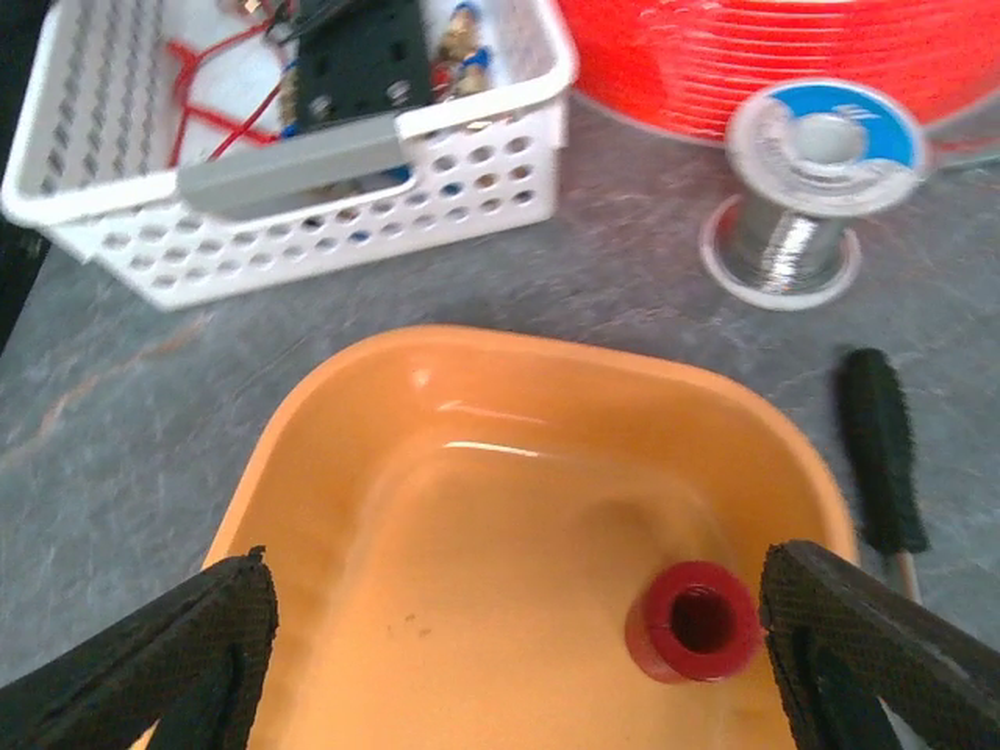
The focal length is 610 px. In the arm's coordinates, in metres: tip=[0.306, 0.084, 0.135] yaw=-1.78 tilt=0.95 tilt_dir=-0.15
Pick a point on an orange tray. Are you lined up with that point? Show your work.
Orange tray: at (463, 496)
Going straight down, the gripper lands at: (537, 639)
Offset right in the picture ≈ -0.026 m
Offset up in the picture ≈ 0.049 m
Picture right, in the arm's axes = (cos(yaw), sin(yaw)) = (cos(-1.78), sin(-1.78)) = (-0.208, -0.978)
Picture up, in the arm's axes = (-sin(yaw), cos(yaw)) = (0.978, -0.208)
Move = offset right * picture right + offset up * picture up = -0.026 * (-0.208, -0.978) + 0.049 * (0.978, -0.208) = (0.053, 0.015) m
Target = tip + move = (0.306, 0.084) + (0.053, 0.015) = (0.359, 0.099) m
Length of the move = sqrt(0.053^2 + 0.015^2) = 0.055 m
Lined up (within 0.02 m)? 0.055 >= 0.02, so no
